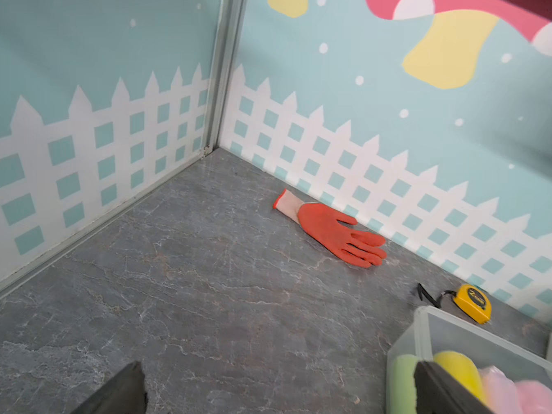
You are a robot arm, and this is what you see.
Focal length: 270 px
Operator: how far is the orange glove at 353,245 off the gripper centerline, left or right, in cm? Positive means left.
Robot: -14.1
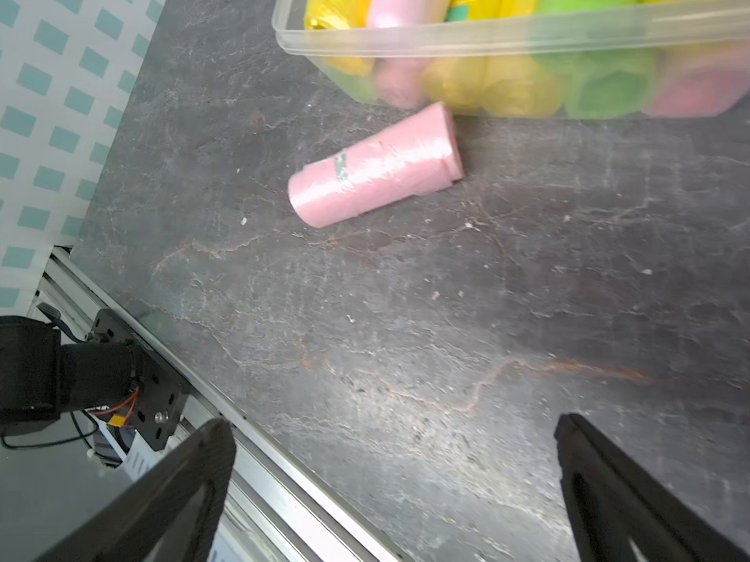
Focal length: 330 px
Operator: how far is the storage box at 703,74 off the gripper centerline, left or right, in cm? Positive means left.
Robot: -15.5
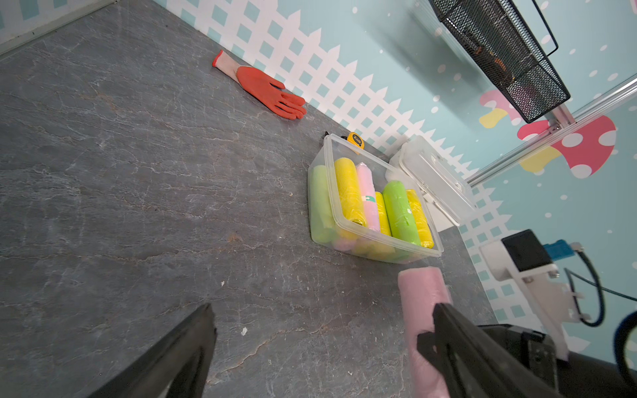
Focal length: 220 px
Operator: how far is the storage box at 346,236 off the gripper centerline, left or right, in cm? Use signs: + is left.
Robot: -4.0
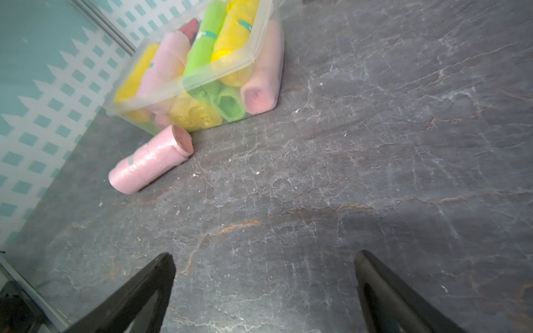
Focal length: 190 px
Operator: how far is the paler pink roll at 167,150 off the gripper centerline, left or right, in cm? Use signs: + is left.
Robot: 14.6
